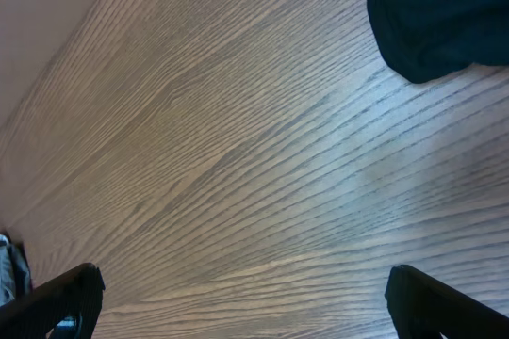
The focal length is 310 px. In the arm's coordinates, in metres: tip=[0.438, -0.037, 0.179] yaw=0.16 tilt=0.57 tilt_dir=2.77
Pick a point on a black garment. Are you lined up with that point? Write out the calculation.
Black garment: pixel (438, 36)
Going straight down, the gripper lands at: (353, 180)
Offset right in the picture ≈ 0.052 m
Offset up in the picture ≈ 0.102 m
Picture right, in the arm's axes = (cos(yaw), sin(yaw)) = (cos(0.16), sin(0.16)) = (0.987, 0.159)
Picture up, in the arm's axes = (-sin(yaw), cos(yaw)) = (-0.159, 0.987)
Move = offset right × picture right + offset up × picture up = 0.052 × (0.987, 0.159) + 0.102 × (-0.159, 0.987) = (0.035, 0.109) m
Target = tip + move = (0.438, -0.037) + (0.035, 0.109) = (0.473, 0.072) m
Length of the move = √(0.035² + 0.109²) = 0.114 m
Lined up (within 0.02 m)? 0.114 ≥ 0.02, so no
